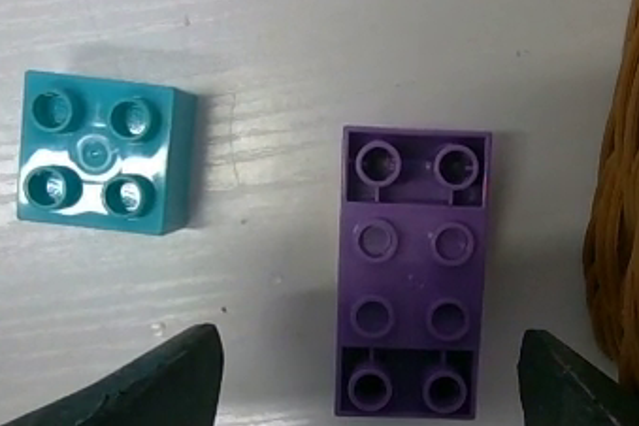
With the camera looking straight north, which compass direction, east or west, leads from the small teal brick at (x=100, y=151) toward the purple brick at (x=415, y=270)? East.
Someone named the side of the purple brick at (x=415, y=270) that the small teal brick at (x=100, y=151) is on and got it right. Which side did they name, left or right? Left.
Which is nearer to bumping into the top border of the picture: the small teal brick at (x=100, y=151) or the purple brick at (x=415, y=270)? The small teal brick.
